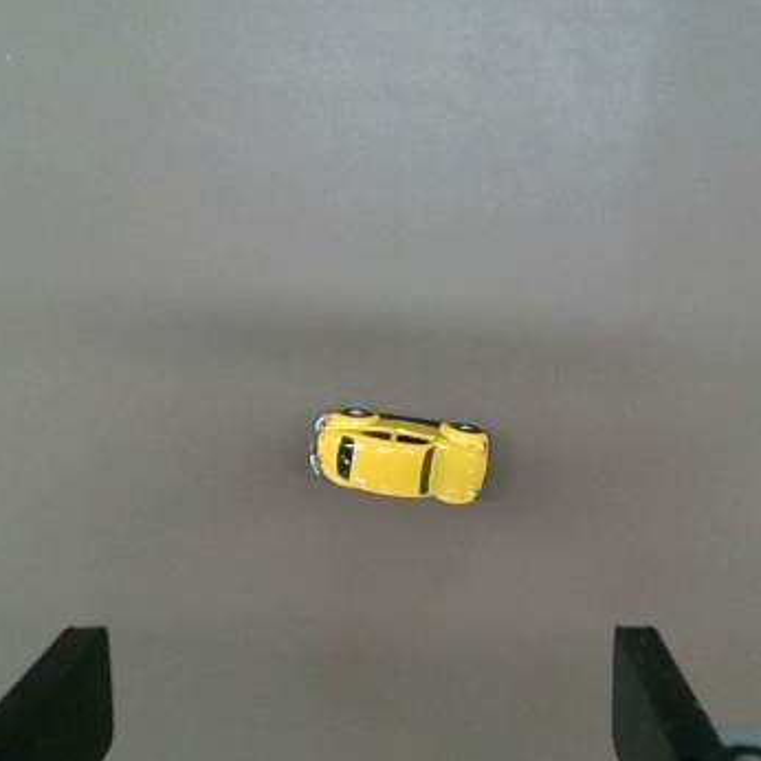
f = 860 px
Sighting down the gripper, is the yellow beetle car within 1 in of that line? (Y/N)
N
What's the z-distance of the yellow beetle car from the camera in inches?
19.9 in
